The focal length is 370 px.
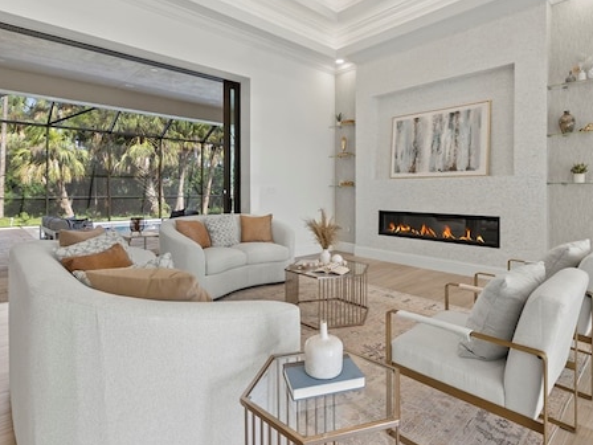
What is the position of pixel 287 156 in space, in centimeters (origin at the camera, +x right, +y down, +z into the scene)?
(-13, -110, 612)

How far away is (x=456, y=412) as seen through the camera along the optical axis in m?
1.96

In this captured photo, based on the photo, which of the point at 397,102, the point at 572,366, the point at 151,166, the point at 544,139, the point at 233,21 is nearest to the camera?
the point at 572,366

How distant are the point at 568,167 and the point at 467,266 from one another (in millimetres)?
1690

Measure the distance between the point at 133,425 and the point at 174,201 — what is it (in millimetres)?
10394

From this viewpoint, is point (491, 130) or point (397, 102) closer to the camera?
point (491, 130)

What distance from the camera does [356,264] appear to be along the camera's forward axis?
3.51 metres

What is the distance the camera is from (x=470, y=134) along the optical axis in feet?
16.0

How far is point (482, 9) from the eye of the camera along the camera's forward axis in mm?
4277

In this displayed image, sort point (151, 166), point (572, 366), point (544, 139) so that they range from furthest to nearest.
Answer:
point (151, 166)
point (544, 139)
point (572, 366)

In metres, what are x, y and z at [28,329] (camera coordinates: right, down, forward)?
(-0.92, 0.37, 1.36)

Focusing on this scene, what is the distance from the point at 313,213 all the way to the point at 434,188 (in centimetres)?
221

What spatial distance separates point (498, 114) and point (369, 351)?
371 centimetres

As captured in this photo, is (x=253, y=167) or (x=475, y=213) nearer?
(x=475, y=213)

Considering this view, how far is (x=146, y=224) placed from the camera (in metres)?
9.22

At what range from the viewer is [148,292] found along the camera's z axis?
4.86ft

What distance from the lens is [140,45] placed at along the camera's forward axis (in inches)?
174

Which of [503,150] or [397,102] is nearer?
[503,150]

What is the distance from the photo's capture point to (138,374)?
4.06 feet

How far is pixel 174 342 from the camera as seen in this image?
4.10 feet

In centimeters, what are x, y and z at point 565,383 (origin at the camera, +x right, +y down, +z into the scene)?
(161, 96, 218)

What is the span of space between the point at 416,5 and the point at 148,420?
5.51 m

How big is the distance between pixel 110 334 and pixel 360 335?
212 centimetres
